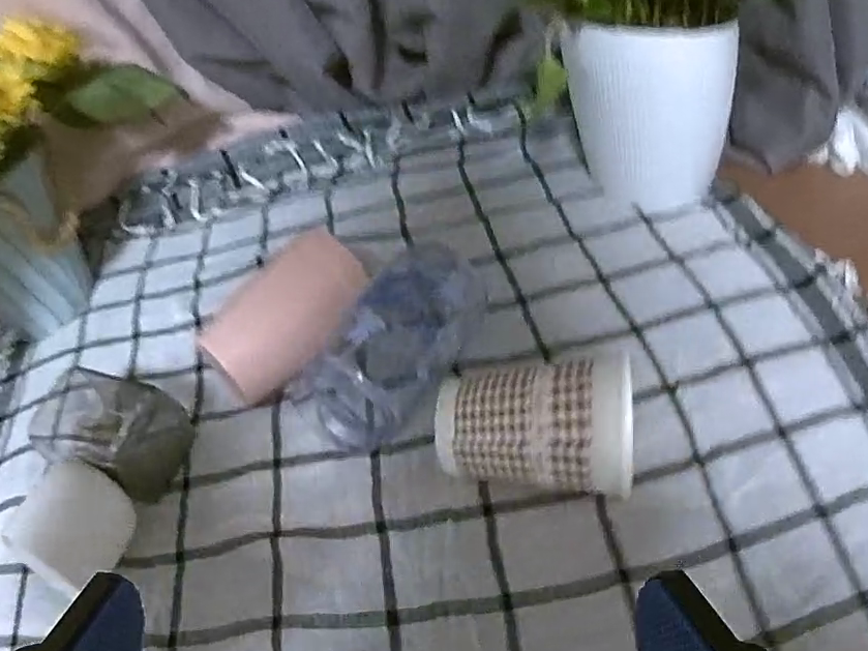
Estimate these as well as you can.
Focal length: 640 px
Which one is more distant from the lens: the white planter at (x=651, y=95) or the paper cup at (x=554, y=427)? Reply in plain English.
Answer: I think the white planter.
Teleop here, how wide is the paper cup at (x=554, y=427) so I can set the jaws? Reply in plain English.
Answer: About 5.7 cm.
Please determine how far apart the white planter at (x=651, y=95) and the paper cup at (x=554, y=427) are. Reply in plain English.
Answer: It comes to 26.5 cm.
